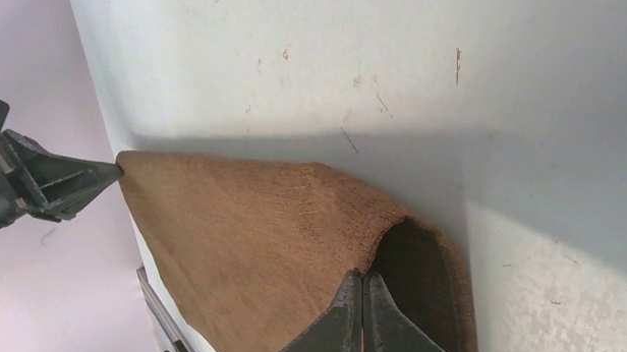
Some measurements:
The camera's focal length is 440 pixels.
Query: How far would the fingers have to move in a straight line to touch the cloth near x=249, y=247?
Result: About 15.8 centimeters straight-line.
